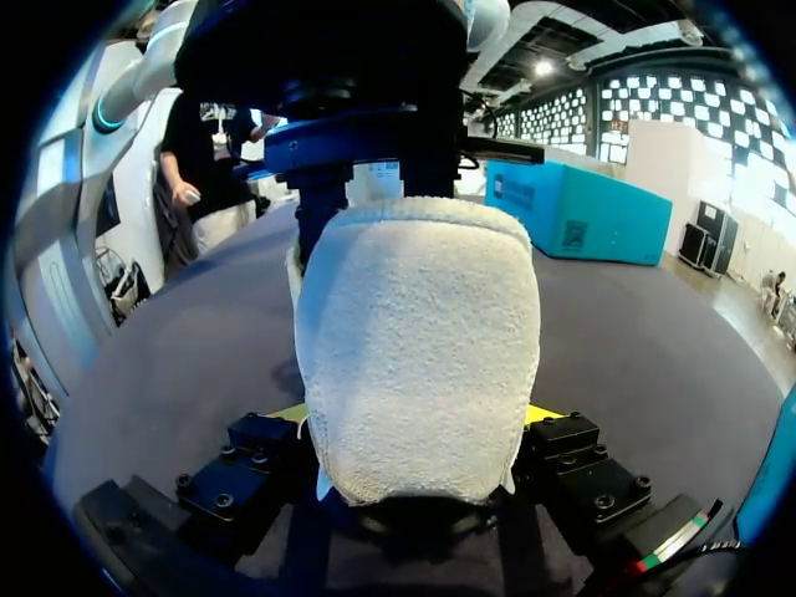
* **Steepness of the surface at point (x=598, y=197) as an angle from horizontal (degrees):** 89 deg
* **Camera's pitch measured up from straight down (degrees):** 59 deg
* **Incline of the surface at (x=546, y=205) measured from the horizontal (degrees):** 90 deg
